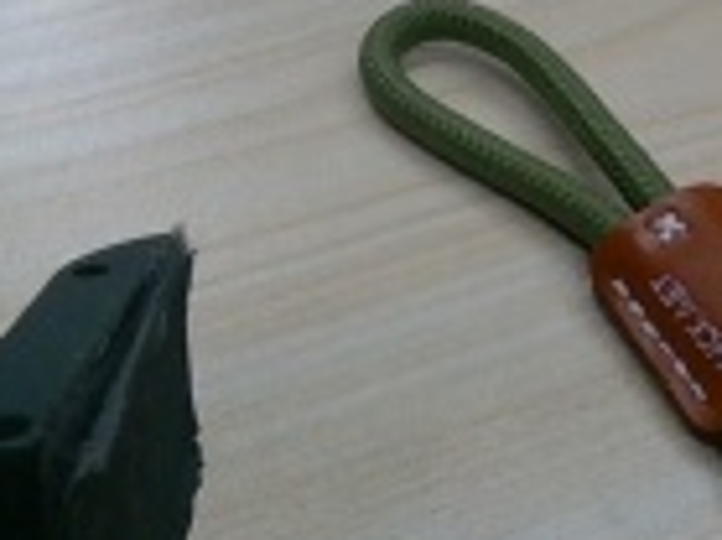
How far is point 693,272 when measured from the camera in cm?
14.9

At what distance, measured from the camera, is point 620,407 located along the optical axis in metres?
0.150

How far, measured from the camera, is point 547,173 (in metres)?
0.170

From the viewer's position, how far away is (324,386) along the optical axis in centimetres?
15.2

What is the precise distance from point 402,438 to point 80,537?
0.078 m

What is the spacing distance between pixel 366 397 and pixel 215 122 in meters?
0.062

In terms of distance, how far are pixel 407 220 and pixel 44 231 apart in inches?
2.15

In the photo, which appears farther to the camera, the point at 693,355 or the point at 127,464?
the point at 693,355

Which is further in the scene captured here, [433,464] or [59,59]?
[59,59]

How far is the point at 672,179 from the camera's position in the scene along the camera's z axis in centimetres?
17.9

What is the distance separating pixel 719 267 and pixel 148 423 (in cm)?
8.9

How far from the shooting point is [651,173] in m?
0.166

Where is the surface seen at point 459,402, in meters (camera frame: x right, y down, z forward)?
(0.013, 0.018, 0.150)

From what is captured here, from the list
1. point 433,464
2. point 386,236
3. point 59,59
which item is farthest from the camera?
point 59,59

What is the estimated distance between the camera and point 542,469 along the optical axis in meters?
0.143

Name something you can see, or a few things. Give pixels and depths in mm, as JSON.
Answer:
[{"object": "keychain", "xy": [558, 142], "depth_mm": 186}]

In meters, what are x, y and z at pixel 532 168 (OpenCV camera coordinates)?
(0.026, -0.016, 0.171)

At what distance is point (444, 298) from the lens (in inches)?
6.39
